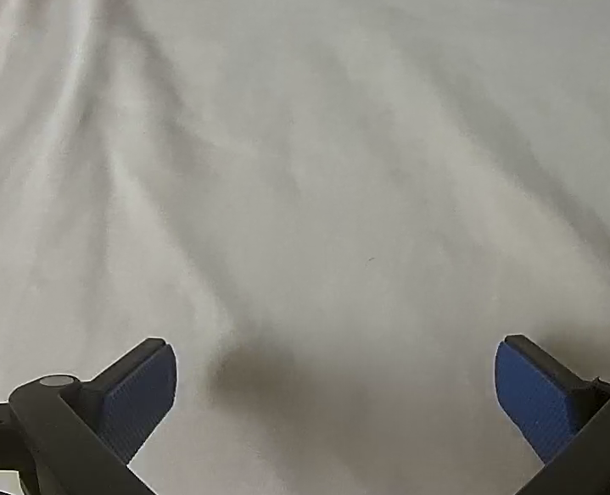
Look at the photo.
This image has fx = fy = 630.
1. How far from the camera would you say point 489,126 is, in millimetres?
208 millimetres
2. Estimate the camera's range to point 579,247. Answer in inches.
7.1 inches
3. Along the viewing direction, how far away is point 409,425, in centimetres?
16.0 centimetres
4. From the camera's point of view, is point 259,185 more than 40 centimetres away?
no
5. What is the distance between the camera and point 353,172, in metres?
0.204 metres
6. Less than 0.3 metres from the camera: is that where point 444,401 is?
yes
